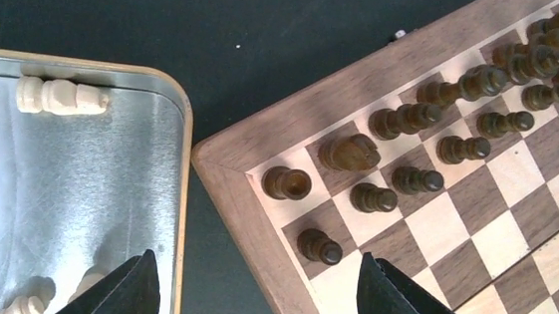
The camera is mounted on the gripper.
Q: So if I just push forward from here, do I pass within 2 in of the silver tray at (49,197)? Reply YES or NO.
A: NO
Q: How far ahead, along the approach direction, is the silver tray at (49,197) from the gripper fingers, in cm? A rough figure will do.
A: 9 cm ahead.
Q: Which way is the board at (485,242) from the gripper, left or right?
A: My answer: right.
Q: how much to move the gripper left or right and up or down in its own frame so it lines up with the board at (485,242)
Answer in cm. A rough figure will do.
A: Shift 13 cm right and 7 cm down.
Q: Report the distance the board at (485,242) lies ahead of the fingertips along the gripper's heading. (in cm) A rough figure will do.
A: 10 cm from the fingertips.
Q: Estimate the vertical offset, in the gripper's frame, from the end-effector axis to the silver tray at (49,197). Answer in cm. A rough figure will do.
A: Shift 4 cm down.
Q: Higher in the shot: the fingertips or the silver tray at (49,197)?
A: In the shot, the silver tray at (49,197) appears higher than the fingertips.
